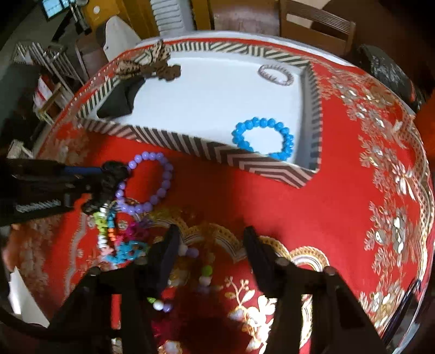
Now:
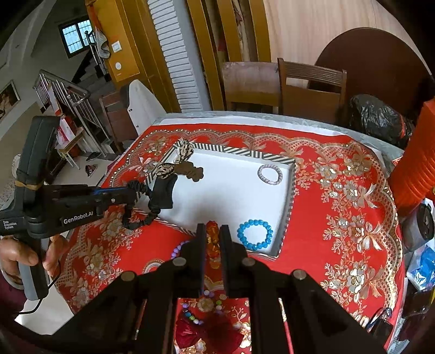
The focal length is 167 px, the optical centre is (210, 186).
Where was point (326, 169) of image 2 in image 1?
[344, 88]
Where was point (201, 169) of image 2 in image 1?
[178, 67]
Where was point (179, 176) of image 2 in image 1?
[147, 79]
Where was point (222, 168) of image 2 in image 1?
[208, 67]
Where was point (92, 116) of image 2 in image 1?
[70, 69]
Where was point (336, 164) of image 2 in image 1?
[354, 88]
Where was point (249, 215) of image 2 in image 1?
[252, 114]
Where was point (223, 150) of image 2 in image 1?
[210, 47]
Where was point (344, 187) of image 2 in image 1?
[369, 112]
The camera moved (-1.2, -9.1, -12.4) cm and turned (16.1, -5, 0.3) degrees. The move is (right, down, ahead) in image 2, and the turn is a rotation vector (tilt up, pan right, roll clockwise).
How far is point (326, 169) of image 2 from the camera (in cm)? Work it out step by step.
In image 1: (344, 88)
Lens distortion: too large to triangulate
Estimated depth ≈ 35.0 cm
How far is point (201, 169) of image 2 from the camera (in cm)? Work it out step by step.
In image 1: (178, 67)
Lens distortion: too large to triangulate
Estimated depth ≈ 40.3 cm
